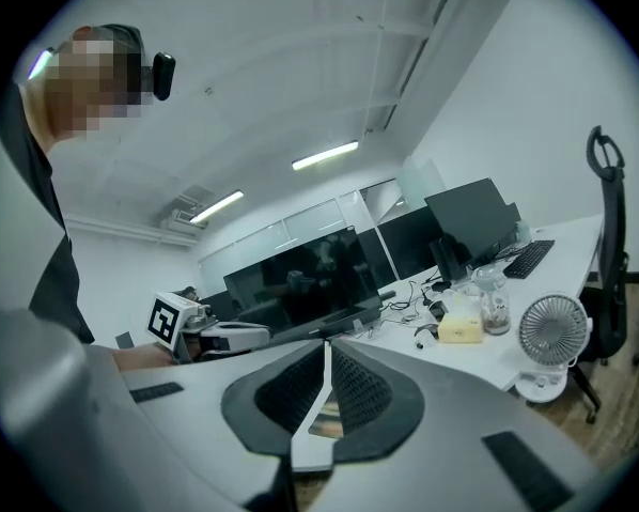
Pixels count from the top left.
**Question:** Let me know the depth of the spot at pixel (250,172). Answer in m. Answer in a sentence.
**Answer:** From where the picture was taken, the spot at pixel (250,172) is about 3.28 m away.

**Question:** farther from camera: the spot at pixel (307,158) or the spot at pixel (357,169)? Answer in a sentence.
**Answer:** Between the spot at pixel (307,158) and the spot at pixel (357,169), the one lying at greater depth is the spot at pixel (357,169).

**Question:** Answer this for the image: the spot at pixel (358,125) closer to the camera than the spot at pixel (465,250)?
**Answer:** nope

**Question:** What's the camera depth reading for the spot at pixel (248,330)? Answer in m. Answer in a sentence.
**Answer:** Along the camera's viewing axis, the spot at pixel (248,330) is 0.22 m out.

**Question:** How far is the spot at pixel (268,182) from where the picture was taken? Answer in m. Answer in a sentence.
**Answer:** The z-distance from the camera to the spot at pixel (268,182) is 3.31 m.

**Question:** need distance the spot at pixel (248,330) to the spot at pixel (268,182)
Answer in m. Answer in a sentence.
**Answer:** A string stretched from the spot at pixel (248,330) to the spot at pixel (268,182) would measure 3.69 m.

